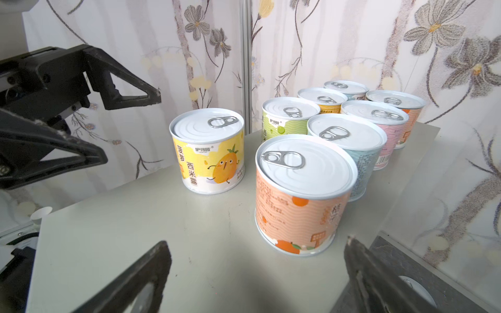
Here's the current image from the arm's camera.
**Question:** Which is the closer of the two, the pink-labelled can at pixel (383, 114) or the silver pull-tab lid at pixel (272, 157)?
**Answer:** The silver pull-tab lid

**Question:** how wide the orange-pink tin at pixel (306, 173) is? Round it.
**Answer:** 6 cm

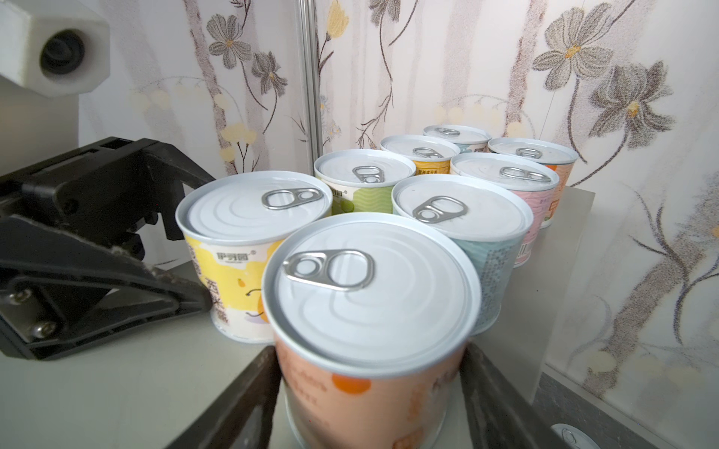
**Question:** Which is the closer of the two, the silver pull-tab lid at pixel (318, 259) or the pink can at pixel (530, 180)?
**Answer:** The silver pull-tab lid

